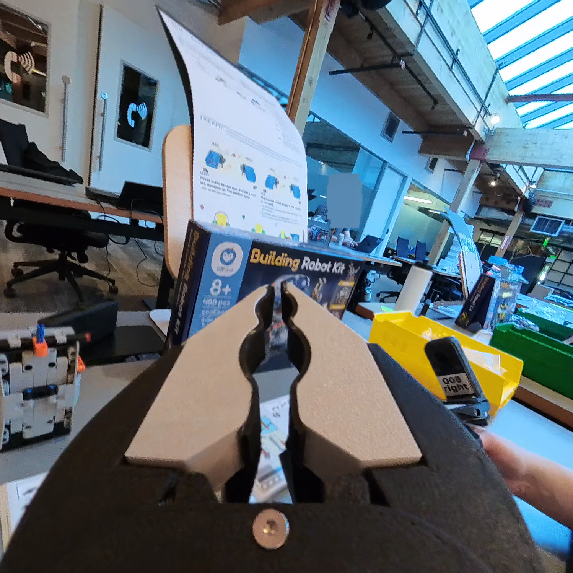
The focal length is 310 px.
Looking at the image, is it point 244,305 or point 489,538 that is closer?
point 489,538

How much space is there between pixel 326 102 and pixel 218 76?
5286 mm

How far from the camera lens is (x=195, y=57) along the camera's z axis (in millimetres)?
520

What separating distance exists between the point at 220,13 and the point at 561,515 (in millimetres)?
5556

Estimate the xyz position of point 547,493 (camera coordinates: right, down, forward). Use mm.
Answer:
(282, 228, 320)

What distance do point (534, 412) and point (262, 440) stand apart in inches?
30.70

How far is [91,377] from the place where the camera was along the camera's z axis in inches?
15.29

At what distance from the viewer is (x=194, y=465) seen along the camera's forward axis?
60 mm

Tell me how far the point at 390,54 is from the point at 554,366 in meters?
5.490

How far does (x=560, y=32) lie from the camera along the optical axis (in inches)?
202.13

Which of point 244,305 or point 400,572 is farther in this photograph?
point 244,305

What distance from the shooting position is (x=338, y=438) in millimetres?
65

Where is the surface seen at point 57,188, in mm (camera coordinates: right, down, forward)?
(-1146, -467, 1560)

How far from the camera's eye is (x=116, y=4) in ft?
11.770

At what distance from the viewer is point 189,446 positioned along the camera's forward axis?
6.3cm

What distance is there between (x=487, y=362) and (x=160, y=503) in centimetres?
77.7

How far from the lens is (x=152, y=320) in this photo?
1.932 ft

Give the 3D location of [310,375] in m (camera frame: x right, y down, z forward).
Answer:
(0.006, 0.025, 0.082)

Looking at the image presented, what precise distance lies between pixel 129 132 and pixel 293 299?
4.770 m

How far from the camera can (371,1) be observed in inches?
122.54
